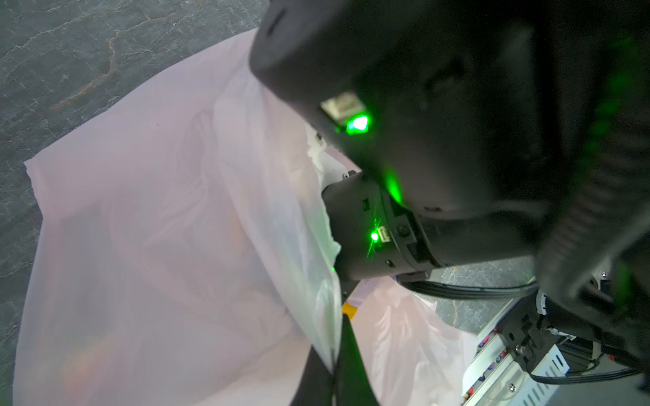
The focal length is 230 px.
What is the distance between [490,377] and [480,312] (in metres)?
0.08

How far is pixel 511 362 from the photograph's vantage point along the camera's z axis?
32.4 cm

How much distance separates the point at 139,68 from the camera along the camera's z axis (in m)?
0.29

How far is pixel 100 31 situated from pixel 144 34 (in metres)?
0.05

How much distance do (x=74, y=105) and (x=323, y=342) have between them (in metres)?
0.38

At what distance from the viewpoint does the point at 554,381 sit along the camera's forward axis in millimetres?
327

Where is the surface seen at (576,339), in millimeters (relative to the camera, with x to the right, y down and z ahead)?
(377, 198, 343)

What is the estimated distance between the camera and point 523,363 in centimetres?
31.9

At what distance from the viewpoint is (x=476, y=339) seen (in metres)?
0.29

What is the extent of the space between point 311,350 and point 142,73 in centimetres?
37.1

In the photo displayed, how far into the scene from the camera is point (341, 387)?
65 millimetres

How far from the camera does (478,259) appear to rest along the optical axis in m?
0.10

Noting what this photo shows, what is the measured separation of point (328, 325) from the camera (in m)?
0.09

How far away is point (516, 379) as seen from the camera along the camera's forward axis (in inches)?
12.56

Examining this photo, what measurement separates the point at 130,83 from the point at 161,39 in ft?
0.23

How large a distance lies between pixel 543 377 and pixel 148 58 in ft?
2.24

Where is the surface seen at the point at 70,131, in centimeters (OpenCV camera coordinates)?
(-29.7, -7.5, 26.3)

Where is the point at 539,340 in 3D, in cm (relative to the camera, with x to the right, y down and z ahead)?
(30.4, 18.9, 32.6)
